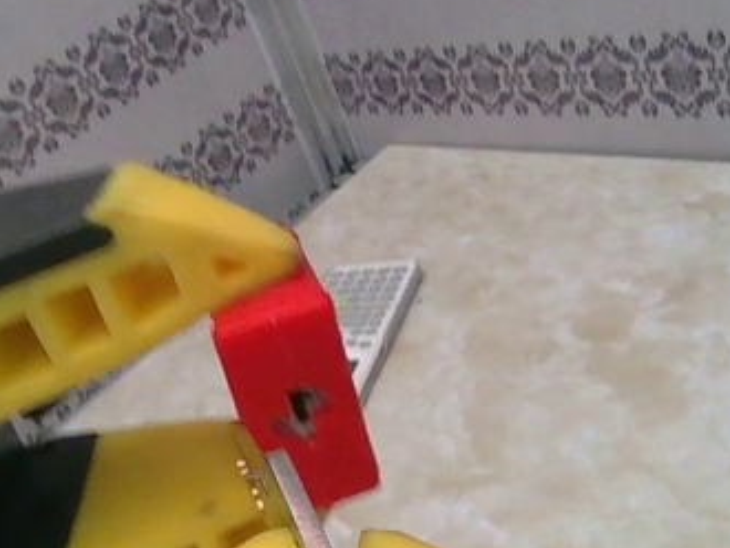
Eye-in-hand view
What distance separates the surface at (x=317, y=374) from the camera? Answer in inches.
Answer: 5.7
Tell me the distance from the camera to the keyhole at (x=308, y=409). Answer in inches.
Answer: 5.8
For this image, determine the depth of the metal key at (x=313, y=524). Answer in inches.
Answer: 3.6
